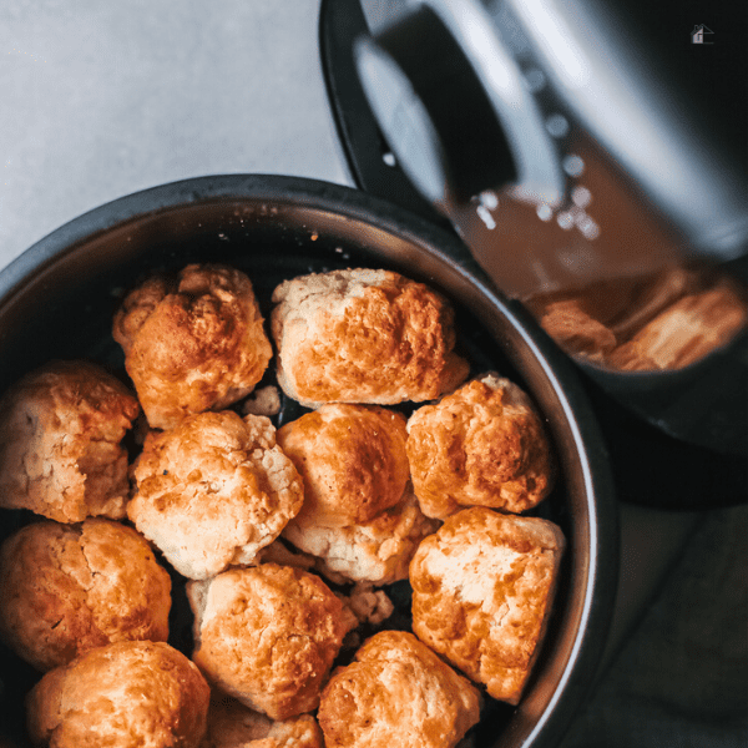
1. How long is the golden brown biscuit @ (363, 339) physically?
0.057 m
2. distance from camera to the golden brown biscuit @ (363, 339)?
0.305 m
